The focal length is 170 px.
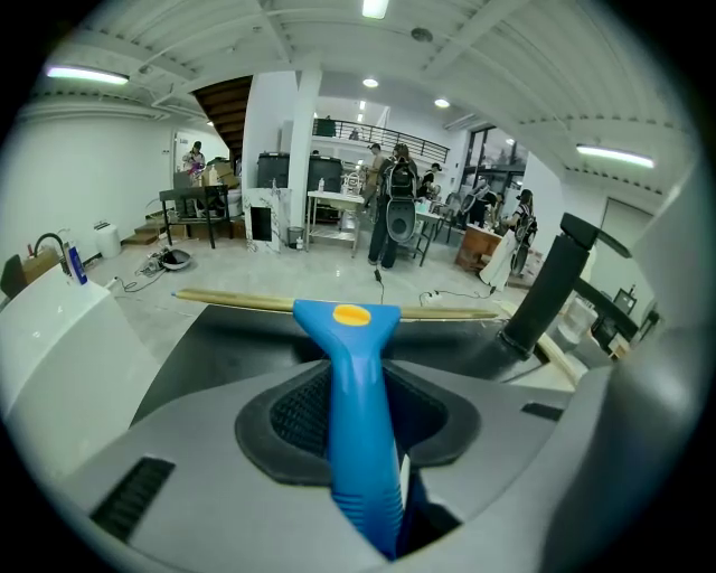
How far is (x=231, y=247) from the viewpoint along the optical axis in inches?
78.82

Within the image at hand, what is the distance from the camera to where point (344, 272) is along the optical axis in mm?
1902

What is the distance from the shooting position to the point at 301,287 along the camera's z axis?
5.086 feet

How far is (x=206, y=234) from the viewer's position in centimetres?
216.6

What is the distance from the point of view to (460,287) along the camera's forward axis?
2.06 meters

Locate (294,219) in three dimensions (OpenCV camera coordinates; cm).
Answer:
(-86.8, -87.9, 223.7)

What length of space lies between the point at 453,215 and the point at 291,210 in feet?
8.88

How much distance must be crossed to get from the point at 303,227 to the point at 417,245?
181.5 centimetres

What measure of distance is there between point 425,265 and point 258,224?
241.2 centimetres

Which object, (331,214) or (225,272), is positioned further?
(331,214)

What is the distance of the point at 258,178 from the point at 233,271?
154.7cm

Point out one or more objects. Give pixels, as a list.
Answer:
- blue handle [356, 393]
- long yellow blade [236, 299]

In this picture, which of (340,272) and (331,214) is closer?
(340,272)

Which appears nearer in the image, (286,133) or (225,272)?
(225,272)

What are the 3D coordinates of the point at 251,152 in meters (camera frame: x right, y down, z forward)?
(-1.560, -1.924, 1.898)

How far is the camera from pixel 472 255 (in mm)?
2479

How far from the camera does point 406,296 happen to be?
169.5 cm

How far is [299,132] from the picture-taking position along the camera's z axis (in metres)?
1.66
